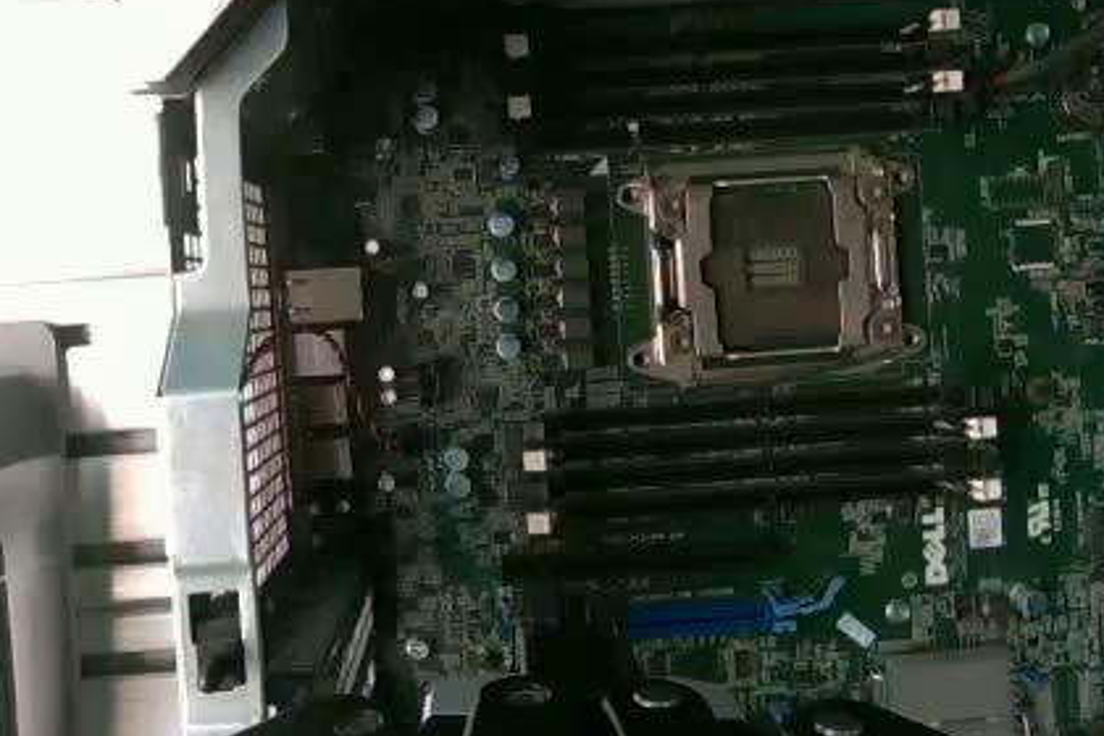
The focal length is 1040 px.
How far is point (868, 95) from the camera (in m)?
0.354
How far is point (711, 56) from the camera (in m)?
0.355
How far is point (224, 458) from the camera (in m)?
0.202
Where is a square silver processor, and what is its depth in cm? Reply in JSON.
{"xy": [774, 285], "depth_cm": 35.2}
